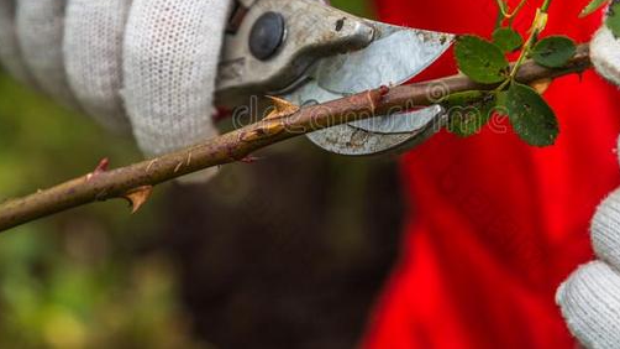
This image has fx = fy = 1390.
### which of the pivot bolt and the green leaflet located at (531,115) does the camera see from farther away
pivot bolt

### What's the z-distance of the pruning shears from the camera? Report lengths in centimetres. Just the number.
57.1

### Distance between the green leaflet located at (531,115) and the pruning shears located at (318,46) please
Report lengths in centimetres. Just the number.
10.8

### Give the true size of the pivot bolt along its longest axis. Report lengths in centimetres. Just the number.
2.1

